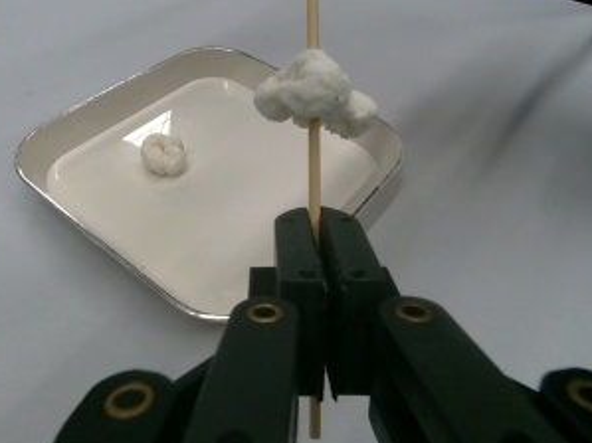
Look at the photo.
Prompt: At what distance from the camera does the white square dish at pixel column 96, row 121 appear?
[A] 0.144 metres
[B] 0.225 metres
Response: B

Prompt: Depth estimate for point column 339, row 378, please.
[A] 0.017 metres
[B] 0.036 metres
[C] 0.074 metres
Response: C

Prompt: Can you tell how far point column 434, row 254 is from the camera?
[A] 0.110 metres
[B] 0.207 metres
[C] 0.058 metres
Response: B

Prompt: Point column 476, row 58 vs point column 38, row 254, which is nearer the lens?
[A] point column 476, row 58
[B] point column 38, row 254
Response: B

